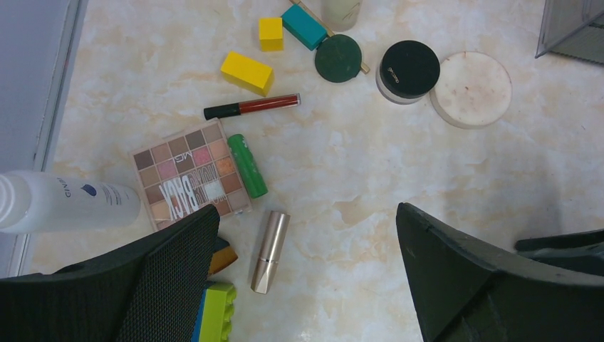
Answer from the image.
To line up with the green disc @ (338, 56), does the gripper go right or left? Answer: right
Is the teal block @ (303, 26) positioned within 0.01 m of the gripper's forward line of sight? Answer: No.
